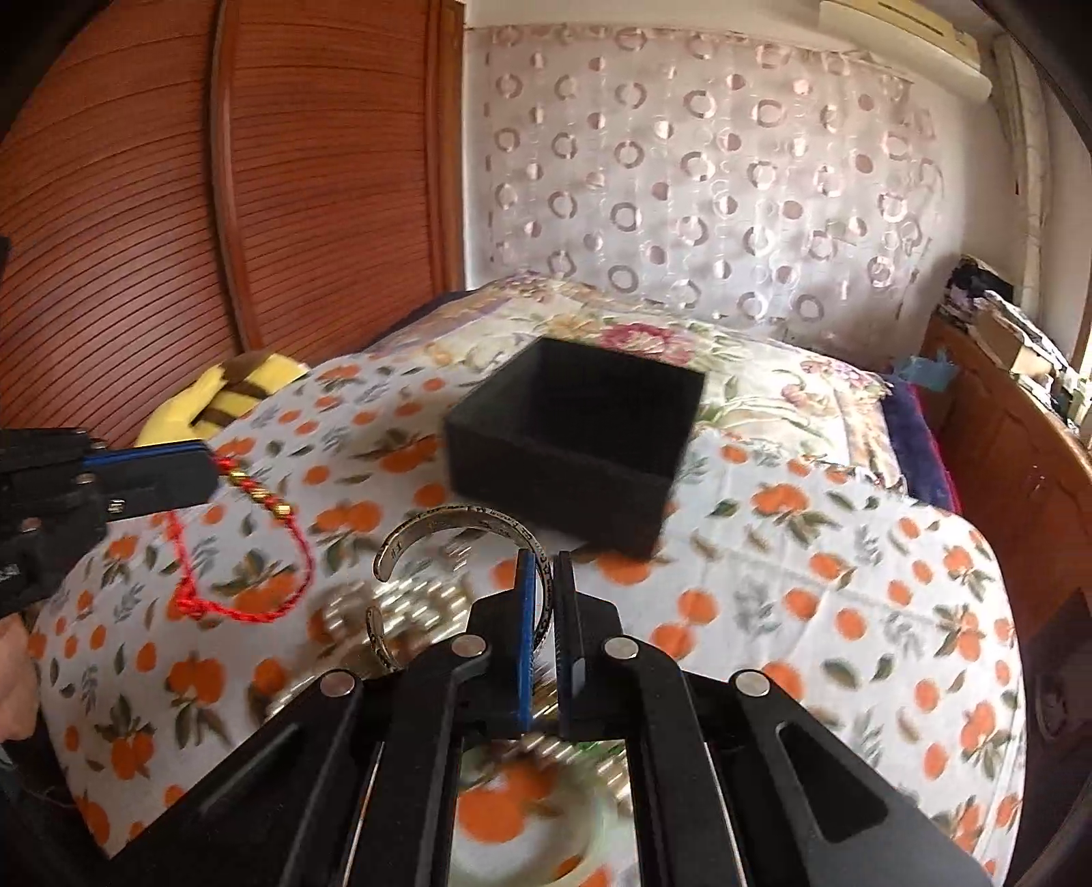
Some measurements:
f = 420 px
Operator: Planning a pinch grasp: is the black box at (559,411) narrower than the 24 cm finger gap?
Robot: yes
